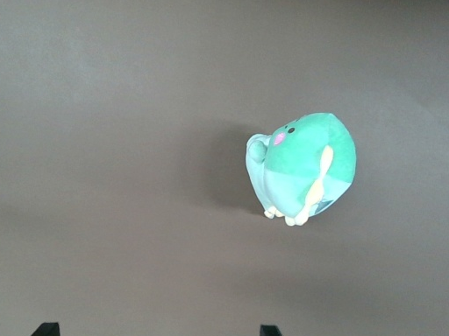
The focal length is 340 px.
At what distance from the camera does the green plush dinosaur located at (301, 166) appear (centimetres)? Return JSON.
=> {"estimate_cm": 37.9}
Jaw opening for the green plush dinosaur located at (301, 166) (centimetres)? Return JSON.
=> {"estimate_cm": 10.9}
